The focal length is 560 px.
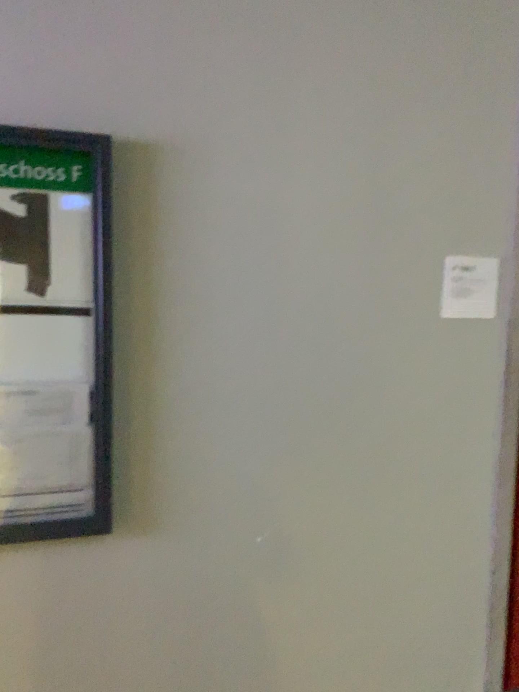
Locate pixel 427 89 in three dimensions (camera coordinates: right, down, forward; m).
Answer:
(0.56, -0.83, 1.87)

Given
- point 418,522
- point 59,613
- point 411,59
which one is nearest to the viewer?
point 59,613

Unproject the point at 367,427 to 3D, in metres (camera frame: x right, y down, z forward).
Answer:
(0.37, 0.30, 1.92)

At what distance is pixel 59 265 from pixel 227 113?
67cm

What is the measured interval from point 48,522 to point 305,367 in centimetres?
89

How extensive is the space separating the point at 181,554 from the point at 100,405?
1.78ft

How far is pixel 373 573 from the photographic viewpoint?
1.98 m

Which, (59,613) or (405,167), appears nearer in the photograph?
(59,613)

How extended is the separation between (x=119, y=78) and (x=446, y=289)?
1241 mm

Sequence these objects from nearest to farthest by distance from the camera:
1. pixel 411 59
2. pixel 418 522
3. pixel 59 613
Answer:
pixel 59 613 → pixel 411 59 → pixel 418 522

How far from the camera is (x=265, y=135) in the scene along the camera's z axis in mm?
1731

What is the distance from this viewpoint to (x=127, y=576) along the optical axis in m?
1.73

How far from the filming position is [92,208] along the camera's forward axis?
160 centimetres

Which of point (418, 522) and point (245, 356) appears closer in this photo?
point (245, 356)

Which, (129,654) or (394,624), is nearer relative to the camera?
(129,654)

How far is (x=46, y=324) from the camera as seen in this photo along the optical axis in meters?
1.60

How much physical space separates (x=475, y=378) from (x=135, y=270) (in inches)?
49.3

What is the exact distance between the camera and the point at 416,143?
1.88 metres

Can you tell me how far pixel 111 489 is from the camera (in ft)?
5.54

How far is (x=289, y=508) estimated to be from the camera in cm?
186

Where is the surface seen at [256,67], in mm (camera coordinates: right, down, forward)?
(-5, -817, 1705)

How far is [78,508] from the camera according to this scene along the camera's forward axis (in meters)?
1.65

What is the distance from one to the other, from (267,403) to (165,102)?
3.14 ft
